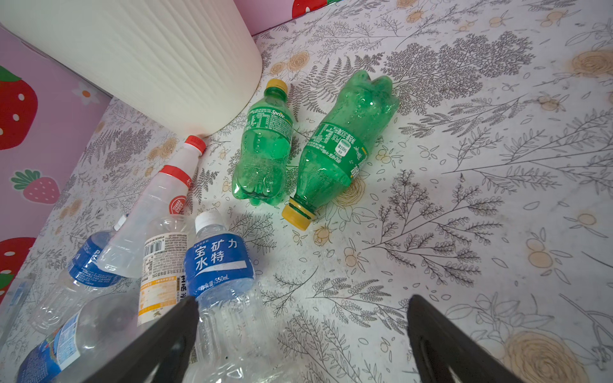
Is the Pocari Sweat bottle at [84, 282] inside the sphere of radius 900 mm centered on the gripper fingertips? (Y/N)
Y
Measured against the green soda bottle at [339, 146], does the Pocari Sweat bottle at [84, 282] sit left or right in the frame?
left
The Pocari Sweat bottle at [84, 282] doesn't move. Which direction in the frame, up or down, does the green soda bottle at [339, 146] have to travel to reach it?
down
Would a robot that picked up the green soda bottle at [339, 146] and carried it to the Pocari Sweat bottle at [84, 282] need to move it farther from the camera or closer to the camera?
farther
